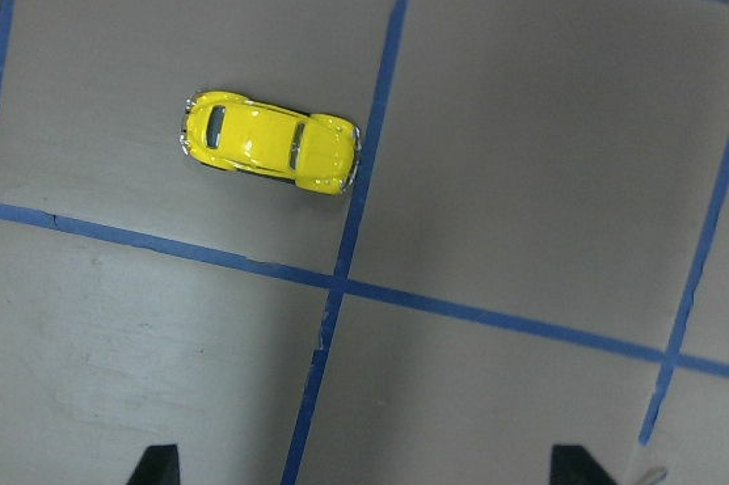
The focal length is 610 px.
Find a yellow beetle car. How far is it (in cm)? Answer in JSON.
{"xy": [232, 131], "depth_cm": 36.1}
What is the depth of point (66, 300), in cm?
38.3
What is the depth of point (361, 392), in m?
0.402
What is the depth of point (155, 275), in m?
0.385
